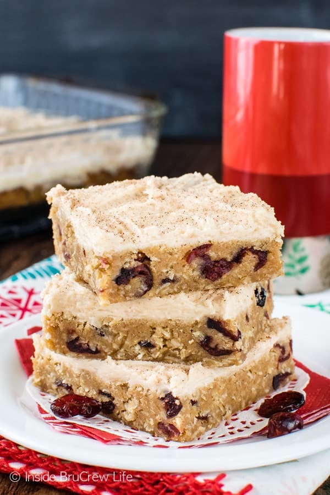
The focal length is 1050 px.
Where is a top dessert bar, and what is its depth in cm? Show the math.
Pixel: (165, 236)
Opposite edges: (53, 231), (281, 240)
Size in the image = √((281 - 53)² + (240 - 231)²) = 228 px
Physical size ≈ 8.0 cm
Distance = focal length × physical size / size in the image = 1050 × 8.0 / 228 = 36.8 cm
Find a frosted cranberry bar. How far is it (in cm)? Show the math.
Pixel: (169, 384)
Opposite edges: (37, 386), (290, 377)
Size in the image = √((290 - 37)² + (386 - 377)²) = 253 px
Physical size ≈ 8.8 cm
Distance = focal length × physical size / size in the image = 1050 × 8.8 / 253 = 36.5 cm
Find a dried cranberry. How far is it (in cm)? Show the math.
Pixel: (75, 406)
Opposite edges: (50, 406), (100, 406)
Size in the image = 100 - 50 = 50 px
Physical size ≈ 1.7 cm
Distance = focal length × physical size / size in the image = 1050 × 1.7 / 50 = 35.7 cm
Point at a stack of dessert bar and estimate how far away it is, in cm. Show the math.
Pixel: (163, 302)
Opposite edges: (137, 181), (192, 439)
Size in the image = √((192 - 137)² + (439 - 181)²) = 264 px
Physical size ≈ 9.2 cm
Distance = focal length × physical size / size in the image = 1050 × 9.2 / 264 = 36.6 cm
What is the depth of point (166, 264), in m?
0.362
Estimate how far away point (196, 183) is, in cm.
41.3
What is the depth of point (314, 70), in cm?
46.4
